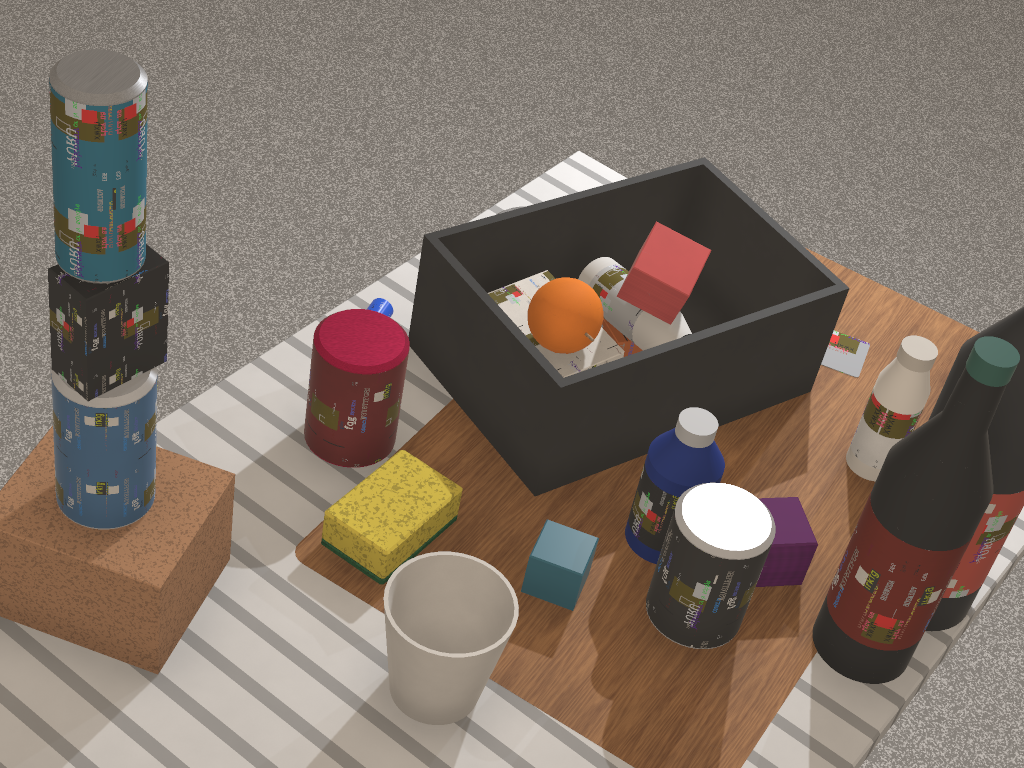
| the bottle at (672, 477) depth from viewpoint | 126 cm |
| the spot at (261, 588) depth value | 124 cm |
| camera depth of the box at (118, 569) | 111 cm |
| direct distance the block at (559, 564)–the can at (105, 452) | 35 cm |
